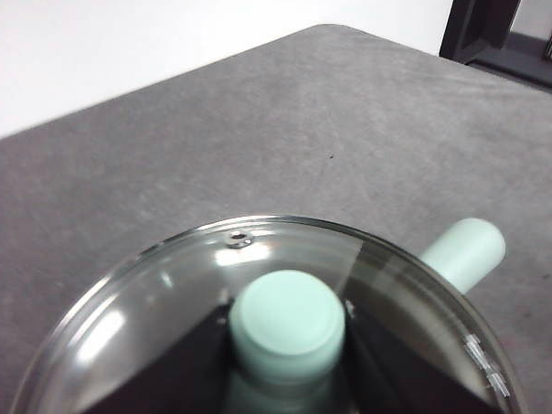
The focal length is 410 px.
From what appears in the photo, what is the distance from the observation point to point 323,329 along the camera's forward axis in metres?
0.100

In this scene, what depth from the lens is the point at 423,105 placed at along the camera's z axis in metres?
0.587

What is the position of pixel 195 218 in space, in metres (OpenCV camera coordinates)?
(-0.077, 0.011, 0.398)

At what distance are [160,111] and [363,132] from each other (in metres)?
0.262

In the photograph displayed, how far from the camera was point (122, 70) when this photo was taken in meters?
0.556

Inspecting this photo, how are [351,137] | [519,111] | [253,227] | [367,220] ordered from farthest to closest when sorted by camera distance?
1. [519,111]
2. [351,137]
3. [367,220]
4. [253,227]

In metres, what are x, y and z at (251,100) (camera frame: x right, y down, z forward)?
(-0.033, -0.146, 0.575)

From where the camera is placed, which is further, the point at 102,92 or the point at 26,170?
the point at 102,92

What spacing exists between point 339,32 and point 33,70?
1.736ft

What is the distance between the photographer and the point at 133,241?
372 mm

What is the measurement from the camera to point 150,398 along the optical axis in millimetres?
81

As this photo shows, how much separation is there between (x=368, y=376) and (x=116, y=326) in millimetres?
94

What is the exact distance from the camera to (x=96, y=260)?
0.354 meters

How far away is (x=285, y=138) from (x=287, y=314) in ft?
1.389

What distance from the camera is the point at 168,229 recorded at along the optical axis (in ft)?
1.263

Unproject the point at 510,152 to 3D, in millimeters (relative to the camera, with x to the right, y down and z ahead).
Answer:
(289, -68, 508)

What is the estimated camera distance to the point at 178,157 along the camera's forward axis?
0.469 meters

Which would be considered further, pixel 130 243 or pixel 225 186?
pixel 225 186

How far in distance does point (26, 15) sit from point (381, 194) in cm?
41.5

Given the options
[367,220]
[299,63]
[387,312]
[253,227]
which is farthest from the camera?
[299,63]

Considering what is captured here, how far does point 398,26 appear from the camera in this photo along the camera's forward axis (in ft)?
3.401

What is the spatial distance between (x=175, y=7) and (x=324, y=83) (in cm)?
23.2

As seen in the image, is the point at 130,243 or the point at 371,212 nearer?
the point at 130,243
